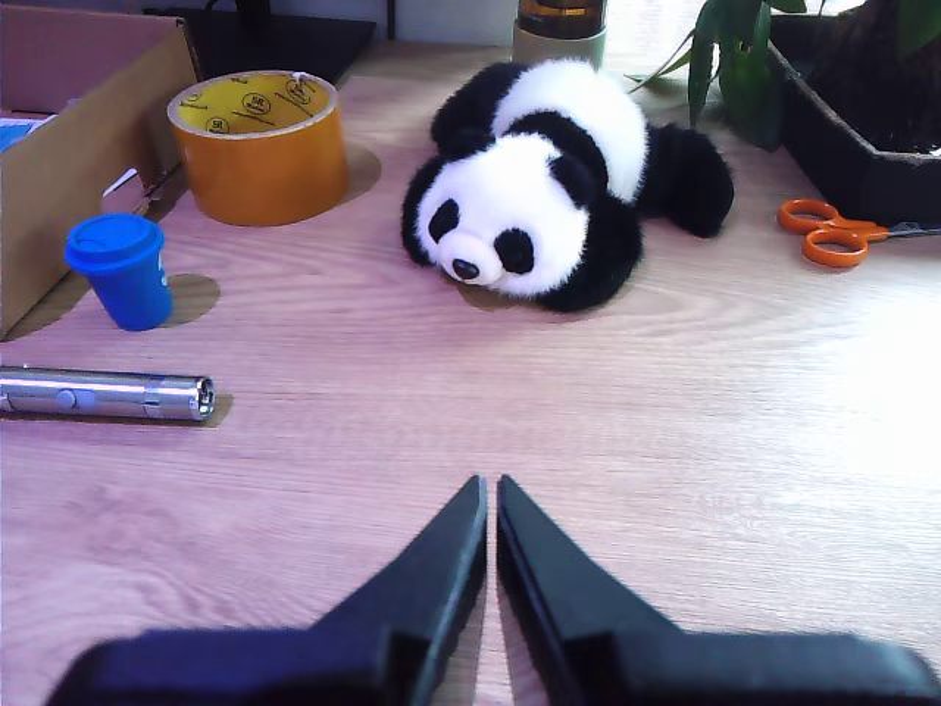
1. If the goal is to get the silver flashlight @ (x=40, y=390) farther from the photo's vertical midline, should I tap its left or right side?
Right
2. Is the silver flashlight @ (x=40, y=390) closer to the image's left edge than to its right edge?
Yes
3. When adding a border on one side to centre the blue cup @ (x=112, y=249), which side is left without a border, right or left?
Right
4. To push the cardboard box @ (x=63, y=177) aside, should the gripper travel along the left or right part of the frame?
Left
